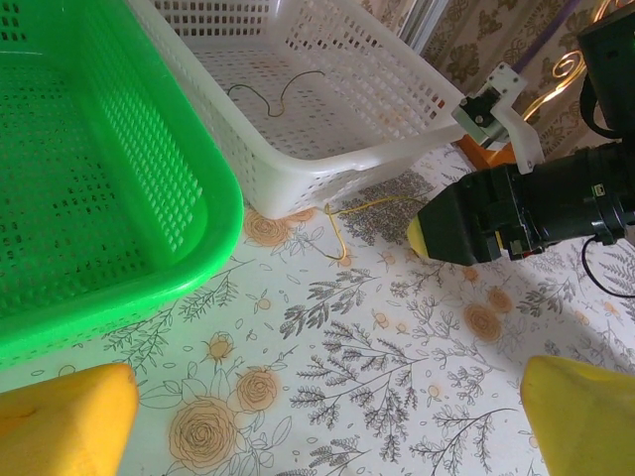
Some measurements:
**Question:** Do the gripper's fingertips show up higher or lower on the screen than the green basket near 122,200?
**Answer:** Lower

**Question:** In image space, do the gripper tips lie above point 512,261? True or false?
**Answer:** False

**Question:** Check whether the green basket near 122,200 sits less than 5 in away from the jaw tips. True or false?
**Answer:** False

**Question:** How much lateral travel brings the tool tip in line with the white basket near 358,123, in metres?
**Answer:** 0.044 m to the right

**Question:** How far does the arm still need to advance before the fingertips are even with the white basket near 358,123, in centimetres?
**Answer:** 42.6 cm

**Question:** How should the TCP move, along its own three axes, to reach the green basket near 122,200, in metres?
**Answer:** 0.161 m to the left, 0.035 m down, 0.219 m forward

